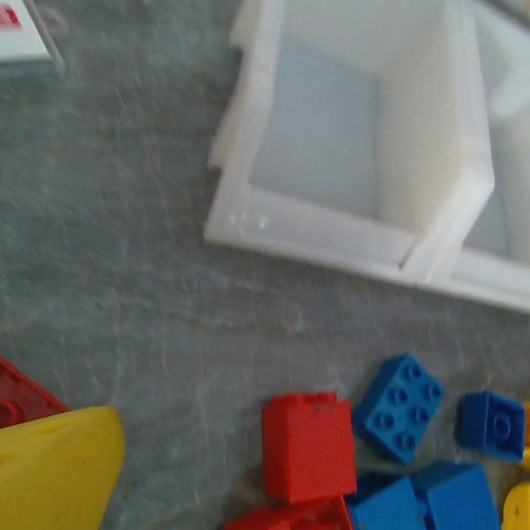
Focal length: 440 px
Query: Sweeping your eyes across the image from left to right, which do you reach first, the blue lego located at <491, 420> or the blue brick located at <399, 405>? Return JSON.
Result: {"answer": "the blue brick"}
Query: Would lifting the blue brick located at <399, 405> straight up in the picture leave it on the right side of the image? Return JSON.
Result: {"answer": "yes"}
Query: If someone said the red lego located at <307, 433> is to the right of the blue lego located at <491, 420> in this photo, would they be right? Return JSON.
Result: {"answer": "no"}
